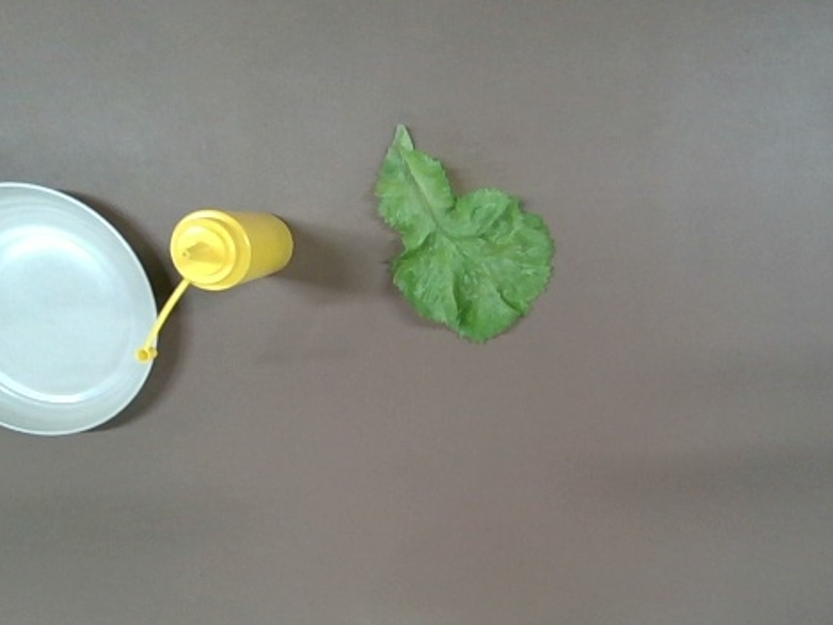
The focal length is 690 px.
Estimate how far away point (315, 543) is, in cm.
61.3
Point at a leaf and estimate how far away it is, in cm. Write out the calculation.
Location: (476, 264)
Opposite edges: (378, 199), (534, 298)
Size in pixels = sqrt((534 - 378)^2 + (298 - 199)^2) = 185 px
True size ≈ 14.4 cm
Depth = focal length * true size / size in pixels = 690 * 14.4 / 185 = 53.7 cm
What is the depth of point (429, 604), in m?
0.627
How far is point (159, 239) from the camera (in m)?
0.546
